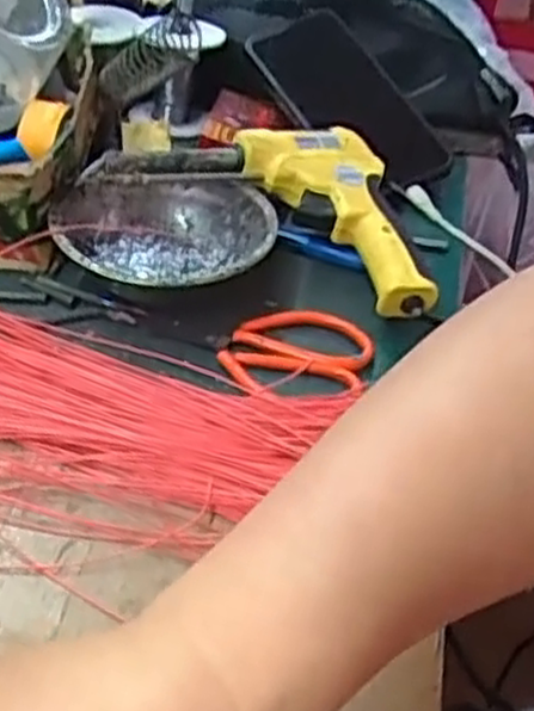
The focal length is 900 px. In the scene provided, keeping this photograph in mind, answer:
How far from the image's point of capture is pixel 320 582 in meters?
0.23

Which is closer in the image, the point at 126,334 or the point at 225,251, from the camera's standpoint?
the point at 126,334

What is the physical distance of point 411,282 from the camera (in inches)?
20.11

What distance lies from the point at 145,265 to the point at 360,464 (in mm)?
277

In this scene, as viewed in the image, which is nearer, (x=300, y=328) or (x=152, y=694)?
(x=152, y=694)

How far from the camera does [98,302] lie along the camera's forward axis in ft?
1.67

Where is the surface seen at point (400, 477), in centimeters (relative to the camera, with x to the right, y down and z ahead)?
(3.7, 3.5, 25.5)

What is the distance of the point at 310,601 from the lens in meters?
0.23

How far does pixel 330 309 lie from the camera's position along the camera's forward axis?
52.7 centimetres

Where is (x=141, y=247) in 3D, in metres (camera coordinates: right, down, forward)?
(-0.073, -0.062, 0.523)

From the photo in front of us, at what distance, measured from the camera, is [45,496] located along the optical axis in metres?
0.40

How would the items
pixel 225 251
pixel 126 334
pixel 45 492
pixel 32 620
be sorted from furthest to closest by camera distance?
1. pixel 225 251
2. pixel 126 334
3. pixel 45 492
4. pixel 32 620

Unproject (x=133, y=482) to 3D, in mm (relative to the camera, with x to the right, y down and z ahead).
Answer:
(-62, 59, 410)

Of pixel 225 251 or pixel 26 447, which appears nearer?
pixel 26 447

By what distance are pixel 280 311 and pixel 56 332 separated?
126mm

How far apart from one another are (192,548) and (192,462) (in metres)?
0.05

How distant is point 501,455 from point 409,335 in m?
0.26

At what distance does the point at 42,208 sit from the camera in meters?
0.51

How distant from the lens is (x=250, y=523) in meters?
0.26

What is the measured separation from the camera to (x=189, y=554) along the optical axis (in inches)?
15.19

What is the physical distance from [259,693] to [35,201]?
1.167 feet

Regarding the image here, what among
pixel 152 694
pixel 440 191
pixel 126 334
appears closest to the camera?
pixel 152 694

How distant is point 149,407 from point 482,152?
36.9cm
